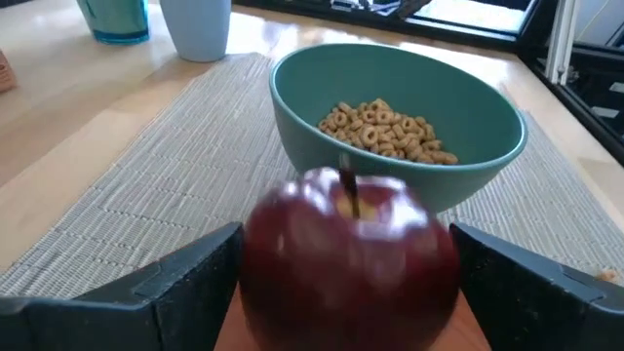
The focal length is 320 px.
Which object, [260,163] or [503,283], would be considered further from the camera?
[260,163]

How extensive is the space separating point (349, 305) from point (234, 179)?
15.9cm

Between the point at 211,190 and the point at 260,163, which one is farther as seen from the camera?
the point at 260,163

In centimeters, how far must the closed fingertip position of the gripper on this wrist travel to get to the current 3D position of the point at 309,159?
6.0

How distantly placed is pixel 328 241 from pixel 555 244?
207mm

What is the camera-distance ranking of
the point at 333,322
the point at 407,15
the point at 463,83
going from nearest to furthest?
the point at 333,322
the point at 463,83
the point at 407,15

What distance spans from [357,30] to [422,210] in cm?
48.1

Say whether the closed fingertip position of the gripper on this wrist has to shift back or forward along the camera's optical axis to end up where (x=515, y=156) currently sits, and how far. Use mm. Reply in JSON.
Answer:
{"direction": "forward", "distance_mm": 38}

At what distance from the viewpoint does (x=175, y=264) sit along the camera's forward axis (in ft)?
0.238

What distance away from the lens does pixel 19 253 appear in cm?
16.2

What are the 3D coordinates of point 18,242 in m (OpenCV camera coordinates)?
(-0.157, 0.034, 0.166)

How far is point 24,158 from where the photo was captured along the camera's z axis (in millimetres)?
211

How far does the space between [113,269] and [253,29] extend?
0.390 meters

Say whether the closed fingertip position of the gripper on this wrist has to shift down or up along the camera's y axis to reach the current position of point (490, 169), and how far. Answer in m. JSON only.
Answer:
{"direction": "up", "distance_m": 0.023}

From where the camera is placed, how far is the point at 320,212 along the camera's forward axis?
86mm

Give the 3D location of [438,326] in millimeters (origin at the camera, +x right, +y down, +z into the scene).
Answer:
(33, 40, 85)

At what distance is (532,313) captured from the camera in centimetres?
6.9

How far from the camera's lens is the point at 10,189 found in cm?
19.0

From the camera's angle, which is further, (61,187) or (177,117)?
(177,117)

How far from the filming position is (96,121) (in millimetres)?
249

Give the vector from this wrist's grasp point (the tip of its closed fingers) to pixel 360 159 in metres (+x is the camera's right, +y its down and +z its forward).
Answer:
(0.010, -0.028, 0.028)

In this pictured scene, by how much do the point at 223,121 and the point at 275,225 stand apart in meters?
0.203

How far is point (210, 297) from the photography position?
8.2cm

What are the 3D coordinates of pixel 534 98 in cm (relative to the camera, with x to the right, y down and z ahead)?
(27.6, -10.1, 39.2)

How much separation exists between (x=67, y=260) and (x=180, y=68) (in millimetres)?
234

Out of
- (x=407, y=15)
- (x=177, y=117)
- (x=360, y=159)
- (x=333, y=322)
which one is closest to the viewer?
(x=333, y=322)

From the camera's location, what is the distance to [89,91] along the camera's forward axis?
28.1 centimetres
